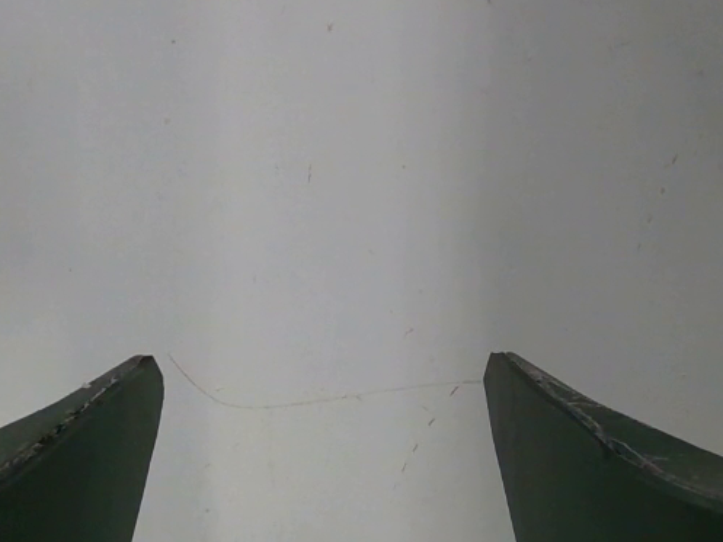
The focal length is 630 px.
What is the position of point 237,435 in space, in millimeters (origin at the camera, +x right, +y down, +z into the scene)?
(-61, 80, 300)

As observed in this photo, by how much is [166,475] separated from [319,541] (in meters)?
0.083

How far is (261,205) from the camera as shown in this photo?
0.962 ft

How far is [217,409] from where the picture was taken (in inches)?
11.73

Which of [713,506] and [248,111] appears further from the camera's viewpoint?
[248,111]

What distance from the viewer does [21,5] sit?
27.3 centimetres

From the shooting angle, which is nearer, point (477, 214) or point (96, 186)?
point (96, 186)

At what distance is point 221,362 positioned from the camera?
0.973 feet

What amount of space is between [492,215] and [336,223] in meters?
0.076

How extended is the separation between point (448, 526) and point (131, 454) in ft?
0.764

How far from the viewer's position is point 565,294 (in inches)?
12.46

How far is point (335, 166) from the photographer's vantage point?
296mm

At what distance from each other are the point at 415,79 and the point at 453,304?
0.357 feet

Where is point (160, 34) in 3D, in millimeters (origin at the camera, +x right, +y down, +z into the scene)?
(-91, -108, 282)

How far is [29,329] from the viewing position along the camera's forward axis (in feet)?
0.930

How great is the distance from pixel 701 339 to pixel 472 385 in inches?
4.82

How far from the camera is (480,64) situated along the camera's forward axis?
0.302 metres

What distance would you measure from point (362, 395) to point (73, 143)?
0.180 meters

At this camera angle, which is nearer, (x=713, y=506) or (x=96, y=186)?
(x=713, y=506)

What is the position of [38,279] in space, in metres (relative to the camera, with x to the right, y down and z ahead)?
(-0.150, 0.004, 0.282)

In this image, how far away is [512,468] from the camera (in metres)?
0.129
